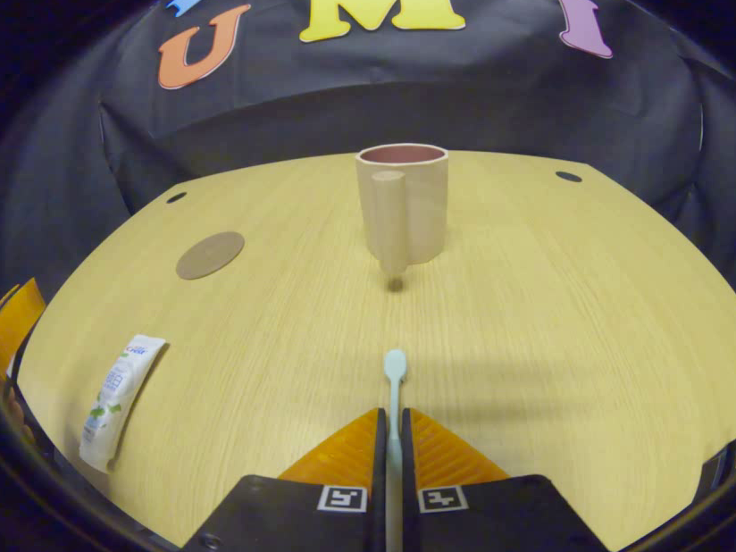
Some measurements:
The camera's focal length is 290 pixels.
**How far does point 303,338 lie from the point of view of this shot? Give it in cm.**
approx. 19.8 cm

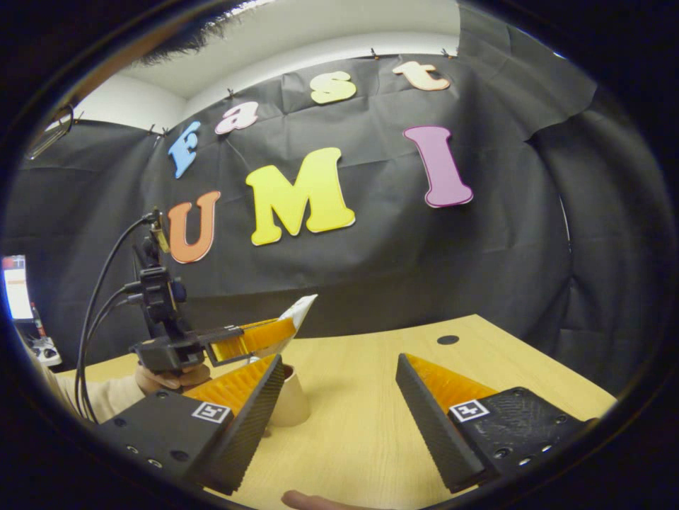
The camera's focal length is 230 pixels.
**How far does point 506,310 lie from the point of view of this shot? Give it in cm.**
approx. 51.5 cm

